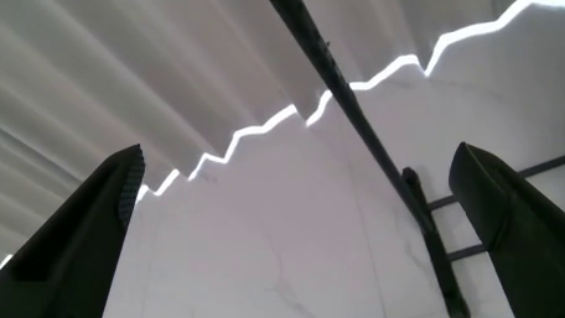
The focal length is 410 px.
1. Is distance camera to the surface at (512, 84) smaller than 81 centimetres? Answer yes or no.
no
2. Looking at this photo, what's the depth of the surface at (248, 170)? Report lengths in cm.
Roughly 147.1 centimetres from the viewpoint.
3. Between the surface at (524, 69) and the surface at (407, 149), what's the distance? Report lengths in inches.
About 14.8 inches.
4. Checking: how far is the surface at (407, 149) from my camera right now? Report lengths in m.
About 1.174 metres.
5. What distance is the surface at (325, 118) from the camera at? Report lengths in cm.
The surface at (325, 118) sits about 142.4 centimetres away.
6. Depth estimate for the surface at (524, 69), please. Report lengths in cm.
Approximately 113.0 centimetres.
